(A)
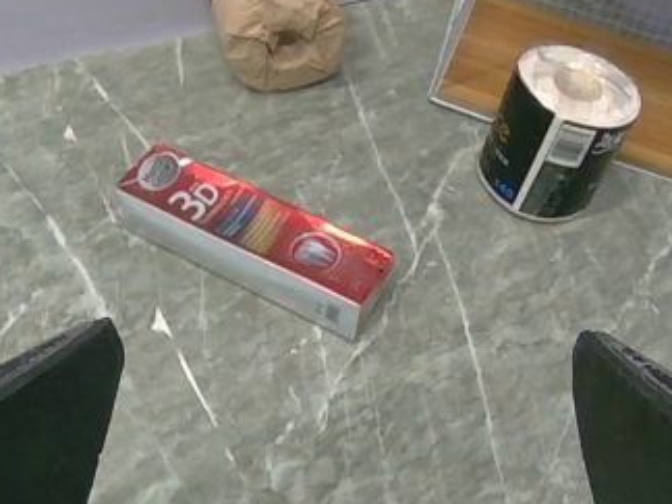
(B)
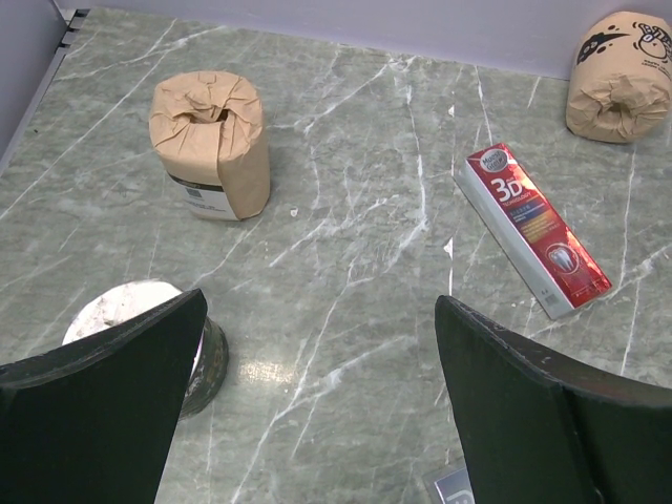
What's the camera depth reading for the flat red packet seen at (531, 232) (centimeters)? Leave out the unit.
42.9
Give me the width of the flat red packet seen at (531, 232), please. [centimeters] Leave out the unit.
6.7
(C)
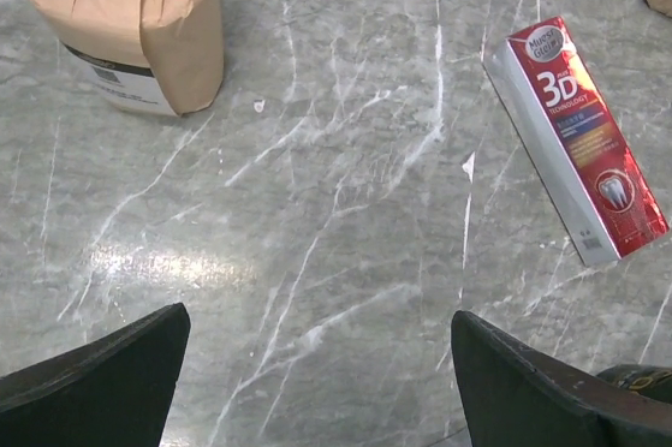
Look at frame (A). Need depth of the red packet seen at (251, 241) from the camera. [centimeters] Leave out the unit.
55.1
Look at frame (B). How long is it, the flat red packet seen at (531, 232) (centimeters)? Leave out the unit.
19.4
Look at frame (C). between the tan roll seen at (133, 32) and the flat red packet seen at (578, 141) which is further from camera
flat red packet
